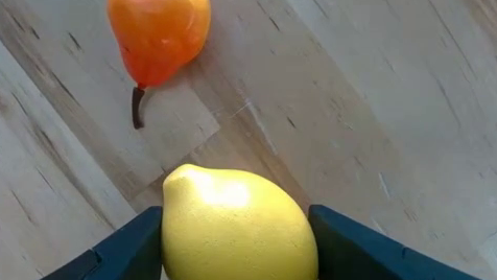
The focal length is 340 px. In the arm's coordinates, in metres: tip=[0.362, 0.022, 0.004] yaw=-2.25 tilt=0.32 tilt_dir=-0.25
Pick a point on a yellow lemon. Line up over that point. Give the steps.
Yellow lemon: at (240, 249)
Where the gripper would land: (242, 217)
Error right in the picture: about 0.001 m
Error up in the picture: about -0.002 m
Picture right, in the arm's axes = (cos(yaw), sin(yaw)) = (cos(-2.25), sin(-2.25)) = (-0.628, -0.778)
Picture up, in the arm's axes = (-sin(yaw), cos(yaw)) = (0.778, -0.628)
Move = error right * picture right + error up * picture up = 0.001 * (-0.628, -0.778) + (-0.002) * (0.778, -0.628) = (-0.002, 0.000) m
Target = tip + move = (0.362, 0.022) + (-0.002, 0.000) = (0.360, 0.022) m
Distance to move = sqrt((-0.002)^2 + 0.000^2) = 0.002 m
Lined up before moving (within 0.02 m)? 0.002 < 0.02, so yes
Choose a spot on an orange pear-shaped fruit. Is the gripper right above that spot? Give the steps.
Orange pear-shaped fruit: at (158, 19)
Where the gripper would land: (242, 217)
Error right in the picture: about -0.023 m
Error up in the picture: about 0.059 m
Picture right, in the arm's axes = (cos(yaw), sin(yaw)) = (cos(-2.25), sin(-2.25)) = (-0.628, -0.778)
Picture up, in the arm's axes = (-sin(yaw), cos(yaw)) = (0.778, -0.628)
Move = error right * picture right + error up * picture up = -0.023 * (-0.628, -0.778) + 0.059 * (0.778, -0.628) = (0.060, -0.019) m
Target = tip + move = (0.362, 0.022) + (0.060, -0.019) = (0.422, 0.003) m
Distance to move = sqrt(0.060^2 + (-0.019)^2) = 0.063 m
Lined up (within 0.02 m)? 0.063 >= 0.02, so no
